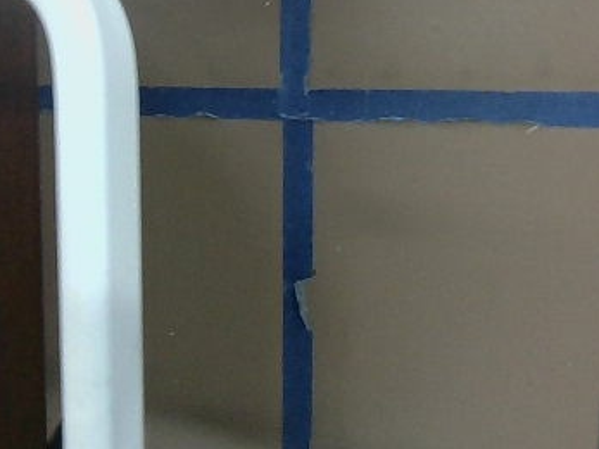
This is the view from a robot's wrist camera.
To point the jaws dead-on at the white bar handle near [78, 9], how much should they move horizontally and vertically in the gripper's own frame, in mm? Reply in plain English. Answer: 41 millimeters to the left and 80 millimeters up, then it's aligned.
